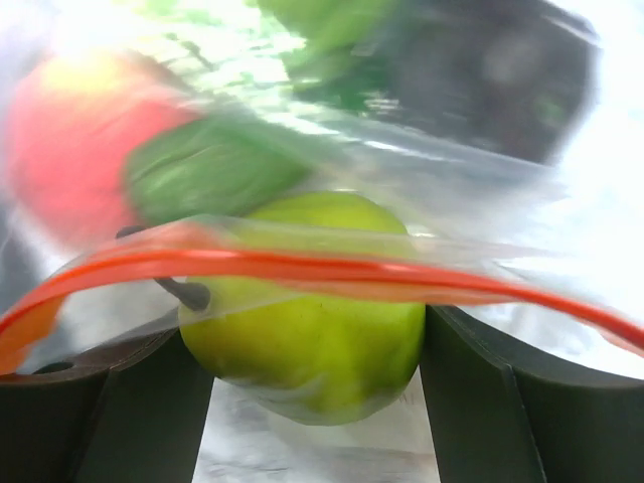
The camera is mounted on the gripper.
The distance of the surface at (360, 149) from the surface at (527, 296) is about 9 cm.
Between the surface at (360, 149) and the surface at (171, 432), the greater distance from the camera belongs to the surface at (360, 149).
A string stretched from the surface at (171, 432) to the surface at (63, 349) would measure 12 cm.
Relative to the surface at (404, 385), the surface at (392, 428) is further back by 4 cm.
